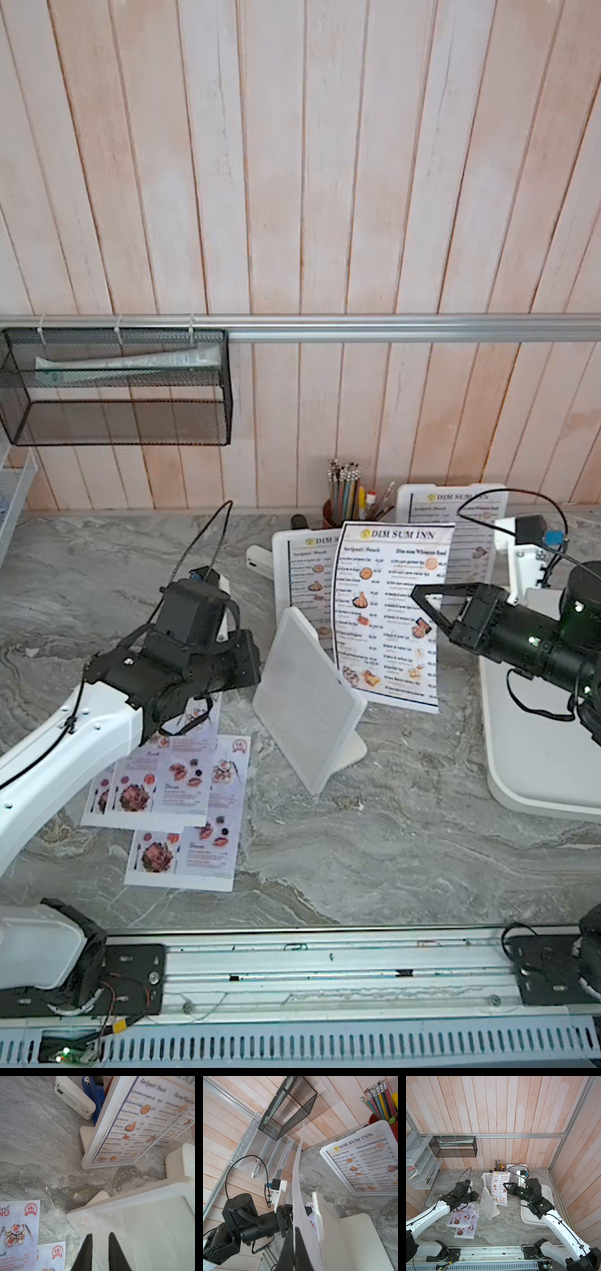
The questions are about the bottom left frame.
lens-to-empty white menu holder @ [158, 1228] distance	10 centimeters.
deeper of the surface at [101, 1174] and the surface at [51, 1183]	The surface at [101, 1174].
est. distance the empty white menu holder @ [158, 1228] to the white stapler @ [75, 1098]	29 centimeters.
